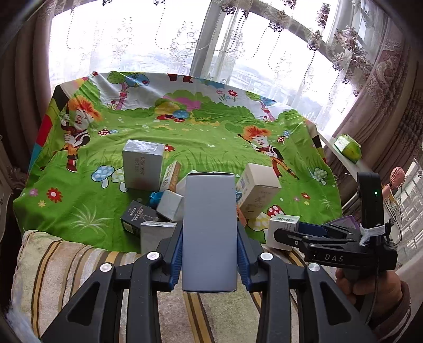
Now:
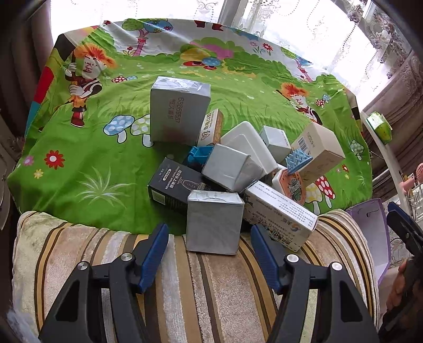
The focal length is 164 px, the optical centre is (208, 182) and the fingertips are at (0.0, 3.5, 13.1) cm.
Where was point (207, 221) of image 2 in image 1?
[153, 239]
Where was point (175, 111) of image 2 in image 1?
[139, 166]
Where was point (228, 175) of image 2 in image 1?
[171, 211]
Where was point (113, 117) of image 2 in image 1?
[98, 166]
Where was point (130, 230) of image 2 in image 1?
[109, 249]
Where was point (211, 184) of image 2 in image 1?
[161, 218]
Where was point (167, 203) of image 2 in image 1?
[134, 232]
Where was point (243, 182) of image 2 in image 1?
[181, 215]
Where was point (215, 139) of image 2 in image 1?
[171, 185]
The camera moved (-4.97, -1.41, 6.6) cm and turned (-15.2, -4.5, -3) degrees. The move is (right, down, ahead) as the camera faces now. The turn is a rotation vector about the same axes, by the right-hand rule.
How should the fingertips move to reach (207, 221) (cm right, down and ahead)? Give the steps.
Same point in image 1: (153, 239)
Lens distortion: too large to triangulate
Estimated depth ≈ 11.8 cm
Right of the camera = (x - centre x) × depth / focal length = (207 - 208) × 11.8 / 164 = -0.1 cm
Down from the camera = (y - centre y) × depth / focal length = (221 - 182) × 11.8 / 164 = 2.8 cm
Offset = (right, down, depth) - fingertips = (-0.1, 2.8, 11.8) - (0.0, 3.5, 13.1) = (-0.1, -0.7, -1.3) cm
Is that point where the fingertips would close? yes
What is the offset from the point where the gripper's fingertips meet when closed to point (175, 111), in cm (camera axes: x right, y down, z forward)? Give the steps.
Same point in image 1: (139, 166)
Lens distortion: too large to triangulate
Estimated depth ≈ 17.1 cm
Right of the camera ≈ -3.8 cm
Down from the camera ≈ -8.1 cm
Offset = (right, down, depth) - fingertips = (-3.8, -8.1, 17.1) - (0.0, 3.5, 13.1) = (-3.8, -11.6, 4.0) cm
Is that point where the fingertips would close? no
